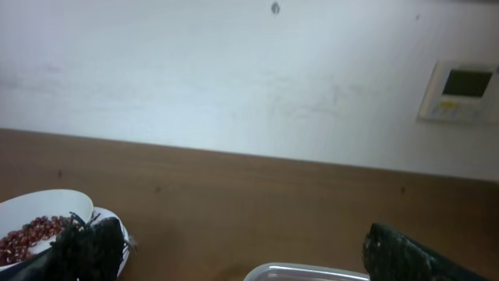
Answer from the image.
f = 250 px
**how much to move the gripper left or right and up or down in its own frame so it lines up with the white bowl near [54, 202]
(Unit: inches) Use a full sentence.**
The sideways and vertical offset from the gripper's axis to the white bowl near [54, 202] is 9.9 inches to the left and 5.5 inches down.

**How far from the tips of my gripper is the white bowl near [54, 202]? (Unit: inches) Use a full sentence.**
The white bowl near [54, 202] is located 13.6 inches from the end effector's fingertips.

